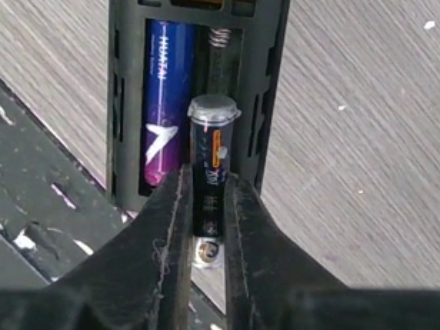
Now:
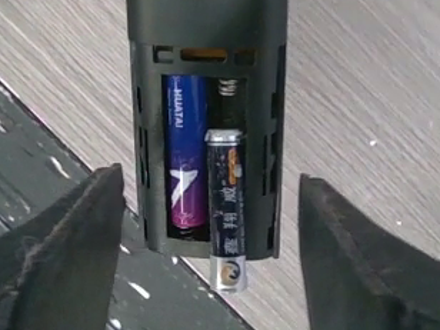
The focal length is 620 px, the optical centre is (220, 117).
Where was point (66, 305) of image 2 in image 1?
on the gripper
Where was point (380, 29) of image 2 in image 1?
out of view
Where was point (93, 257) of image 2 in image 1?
on the gripper
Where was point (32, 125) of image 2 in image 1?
out of view
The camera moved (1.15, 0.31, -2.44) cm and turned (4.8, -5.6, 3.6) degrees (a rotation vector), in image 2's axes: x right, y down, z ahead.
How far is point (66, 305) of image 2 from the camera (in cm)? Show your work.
In image 1: it moves with the camera, so can't triangulate
Depth by eye ≈ 9.5 cm
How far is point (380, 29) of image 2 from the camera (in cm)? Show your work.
In image 1: out of view, so can't triangulate
Depth by eye ≈ 33.6 cm
